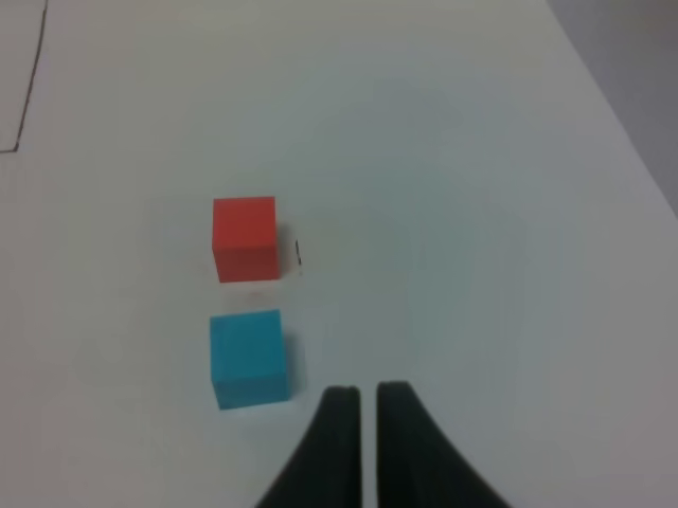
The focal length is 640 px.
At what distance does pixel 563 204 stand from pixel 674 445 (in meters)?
0.180

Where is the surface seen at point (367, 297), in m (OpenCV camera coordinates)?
(0.020, 0.026, 0.412)

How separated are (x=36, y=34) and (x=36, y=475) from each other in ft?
1.356

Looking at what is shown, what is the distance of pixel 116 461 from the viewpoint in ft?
1.131

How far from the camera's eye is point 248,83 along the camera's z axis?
546mm

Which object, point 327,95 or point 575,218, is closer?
point 575,218

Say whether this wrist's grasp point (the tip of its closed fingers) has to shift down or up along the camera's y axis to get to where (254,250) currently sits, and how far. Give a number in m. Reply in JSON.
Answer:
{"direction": "up", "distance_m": 0.035}

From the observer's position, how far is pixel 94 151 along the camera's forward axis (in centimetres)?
49.0

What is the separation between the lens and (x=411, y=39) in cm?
58.9

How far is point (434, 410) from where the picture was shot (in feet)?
1.194

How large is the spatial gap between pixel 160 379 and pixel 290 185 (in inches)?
6.82

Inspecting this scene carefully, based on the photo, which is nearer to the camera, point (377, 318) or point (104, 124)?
point (377, 318)

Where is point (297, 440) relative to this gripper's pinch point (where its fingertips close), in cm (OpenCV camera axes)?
(-2.6, 7.0, 23.3)

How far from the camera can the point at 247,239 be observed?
0.390m

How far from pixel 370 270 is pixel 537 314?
0.361ft

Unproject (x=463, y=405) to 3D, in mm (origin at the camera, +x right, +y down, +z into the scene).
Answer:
(72, 84, 366)

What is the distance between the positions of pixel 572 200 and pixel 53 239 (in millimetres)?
365

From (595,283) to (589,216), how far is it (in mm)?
59

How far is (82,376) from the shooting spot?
14.79 inches

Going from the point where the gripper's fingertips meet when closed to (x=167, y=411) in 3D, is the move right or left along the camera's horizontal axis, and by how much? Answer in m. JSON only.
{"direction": "left", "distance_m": 0.100}

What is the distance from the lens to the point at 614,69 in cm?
52.2

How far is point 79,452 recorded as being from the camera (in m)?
0.348

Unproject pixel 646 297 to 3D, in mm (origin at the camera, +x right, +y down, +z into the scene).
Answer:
(198, 25, 412)

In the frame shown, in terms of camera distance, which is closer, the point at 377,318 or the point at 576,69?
the point at 377,318

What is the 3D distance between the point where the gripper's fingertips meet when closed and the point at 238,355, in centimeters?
23.5
